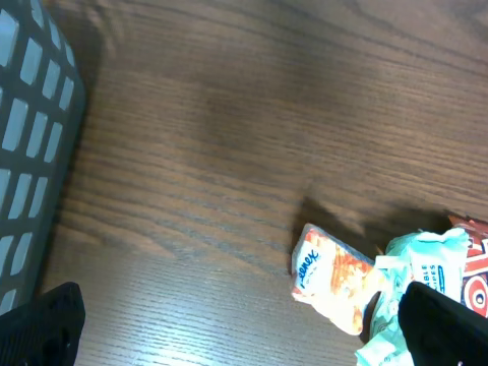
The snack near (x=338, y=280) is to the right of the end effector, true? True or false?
True
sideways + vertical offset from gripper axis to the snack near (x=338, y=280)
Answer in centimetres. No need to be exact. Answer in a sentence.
The sideways and vertical offset from the gripper's axis to the snack near (x=338, y=280) is 6 centimetres to the right and 8 centimetres down.
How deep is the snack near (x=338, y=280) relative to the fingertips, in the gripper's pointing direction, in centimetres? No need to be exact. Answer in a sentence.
In the gripper's forward direction, the gap from the tips to the snack near (x=338, y=280) measures 10 centimetres.
